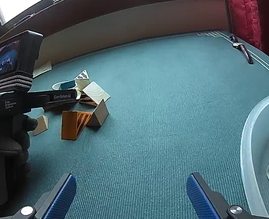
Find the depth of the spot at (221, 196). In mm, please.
78 mm.
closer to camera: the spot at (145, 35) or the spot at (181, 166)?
The spot at (181, 166).
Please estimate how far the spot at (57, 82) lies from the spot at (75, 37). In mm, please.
254 mm.
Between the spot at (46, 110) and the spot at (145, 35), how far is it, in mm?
431 mm.
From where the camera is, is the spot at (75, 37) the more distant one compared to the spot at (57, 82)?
Yes.
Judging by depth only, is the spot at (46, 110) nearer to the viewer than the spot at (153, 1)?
Yes.
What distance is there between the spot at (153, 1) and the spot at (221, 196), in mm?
617 mm.
